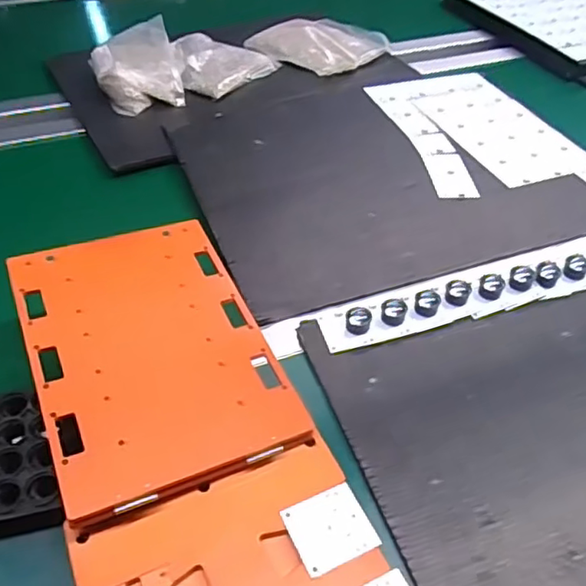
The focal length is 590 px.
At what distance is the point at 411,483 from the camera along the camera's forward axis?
415 millimetres

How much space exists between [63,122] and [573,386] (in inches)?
26.21

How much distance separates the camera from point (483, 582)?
1.223 feet

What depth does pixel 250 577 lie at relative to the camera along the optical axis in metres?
0.343

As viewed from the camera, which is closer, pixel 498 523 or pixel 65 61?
pixel 498 523

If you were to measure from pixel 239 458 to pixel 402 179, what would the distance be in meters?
0.417

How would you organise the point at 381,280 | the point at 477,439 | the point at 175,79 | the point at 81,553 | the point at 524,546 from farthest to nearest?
the point at 175,79 → the point at 381,280 → the point at 477,439 → the point at 524,546 → the point at 81,553

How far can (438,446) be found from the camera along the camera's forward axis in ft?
1.430

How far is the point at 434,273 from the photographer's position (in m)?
0.586

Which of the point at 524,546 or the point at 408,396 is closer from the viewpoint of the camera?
the point at 524,546

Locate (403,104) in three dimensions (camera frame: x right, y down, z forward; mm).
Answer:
(148, -253, 800)

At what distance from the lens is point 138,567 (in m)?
0.343

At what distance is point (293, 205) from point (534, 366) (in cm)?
29.8

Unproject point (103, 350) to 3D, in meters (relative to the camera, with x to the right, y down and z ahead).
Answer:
(-0.135, 0.041, 0.422)

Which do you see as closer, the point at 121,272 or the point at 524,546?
the point at 524,546

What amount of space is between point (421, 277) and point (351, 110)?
311 mm

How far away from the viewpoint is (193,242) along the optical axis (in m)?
0.510

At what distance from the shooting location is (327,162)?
2.311 feet

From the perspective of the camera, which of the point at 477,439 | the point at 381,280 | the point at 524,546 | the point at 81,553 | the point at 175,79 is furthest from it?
the point at 175,79

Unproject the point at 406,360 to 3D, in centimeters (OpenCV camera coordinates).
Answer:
(9.3, 5.5, 49.1)

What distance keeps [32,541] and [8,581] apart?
0.097 feet

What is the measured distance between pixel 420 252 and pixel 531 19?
0.617 meters

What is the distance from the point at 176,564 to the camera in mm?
345
